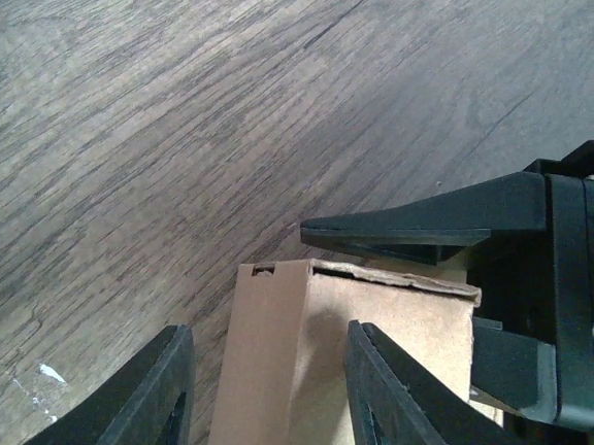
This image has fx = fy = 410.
### how much do i slide the jaws over and up or down so they're lined up on the box at (281, 396)
Measure in millimeters. Leave out the unit. Positive means right and up.
[3, -16]

